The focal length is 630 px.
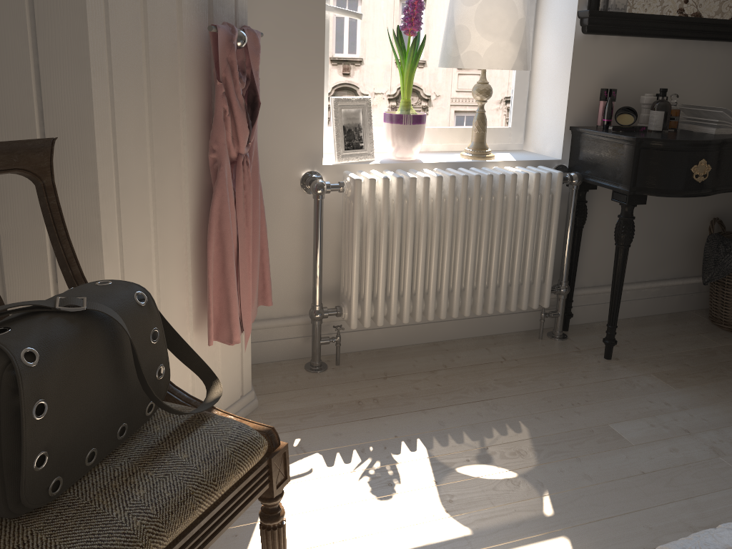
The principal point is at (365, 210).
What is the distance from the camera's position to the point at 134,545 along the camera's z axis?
769 mm

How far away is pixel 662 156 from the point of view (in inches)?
82.1

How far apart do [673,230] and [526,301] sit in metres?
0.85

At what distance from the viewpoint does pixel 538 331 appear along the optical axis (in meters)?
2.55

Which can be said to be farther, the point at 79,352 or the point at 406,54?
the point at 406,54

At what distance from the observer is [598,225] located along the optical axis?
256cm

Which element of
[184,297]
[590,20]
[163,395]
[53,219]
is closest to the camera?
[163,395]

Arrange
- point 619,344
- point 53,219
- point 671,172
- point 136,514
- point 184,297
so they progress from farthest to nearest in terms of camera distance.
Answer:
point 619,344 → point 671,172 → point 184,297 → point 53,219 → point 136,514

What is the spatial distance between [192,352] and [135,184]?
495 mm

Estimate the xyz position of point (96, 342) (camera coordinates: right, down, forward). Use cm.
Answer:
(-36, 18, 84)

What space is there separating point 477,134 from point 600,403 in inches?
40.2

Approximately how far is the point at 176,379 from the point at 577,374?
1.36 m

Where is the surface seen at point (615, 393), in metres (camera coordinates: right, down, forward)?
(0.82, 0.60, 2.08)

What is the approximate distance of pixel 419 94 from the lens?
2.45 m

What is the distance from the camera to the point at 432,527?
1454mm

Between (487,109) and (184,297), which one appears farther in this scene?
(487,109)

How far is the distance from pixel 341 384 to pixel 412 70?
1.11 meters

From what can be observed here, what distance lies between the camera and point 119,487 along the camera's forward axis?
833 millimetres

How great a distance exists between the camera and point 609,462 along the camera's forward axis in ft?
5.62

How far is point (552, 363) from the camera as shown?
2277mm

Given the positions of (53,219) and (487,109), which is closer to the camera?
(53,219)

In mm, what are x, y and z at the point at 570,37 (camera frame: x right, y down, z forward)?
(761, -645, 2344)

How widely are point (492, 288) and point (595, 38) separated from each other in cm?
101
